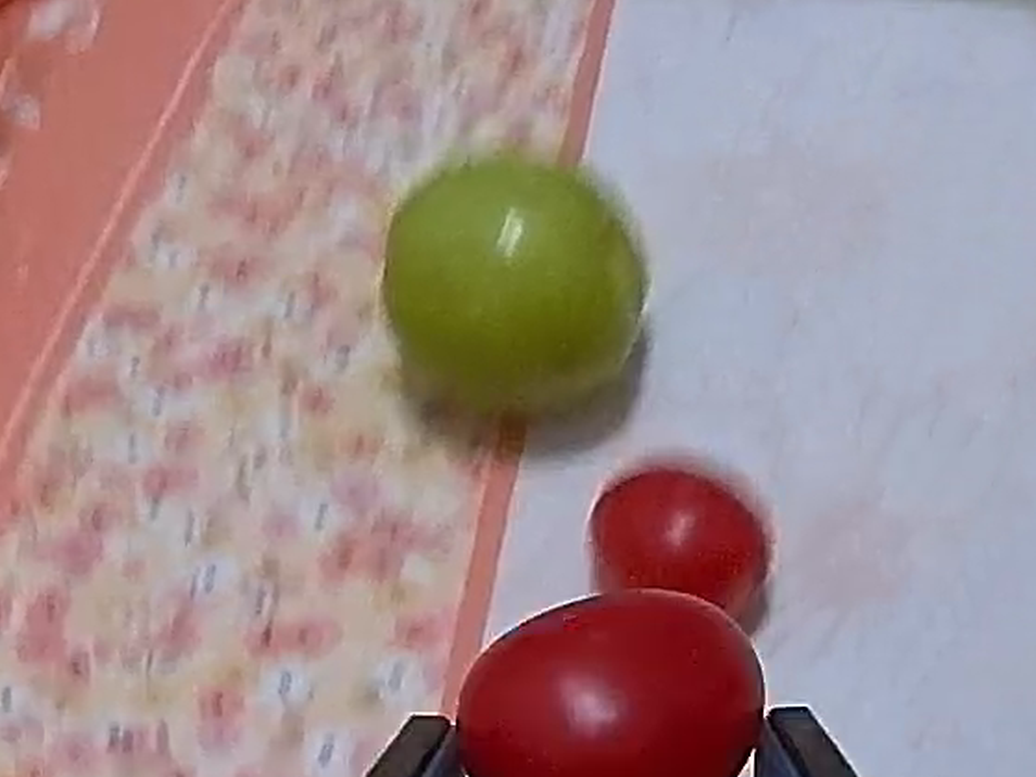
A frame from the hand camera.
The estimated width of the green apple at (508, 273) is 5.2 cm.
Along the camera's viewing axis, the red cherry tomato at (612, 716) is 13.8 cm out.
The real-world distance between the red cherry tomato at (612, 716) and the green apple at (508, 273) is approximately 13.7 cm.
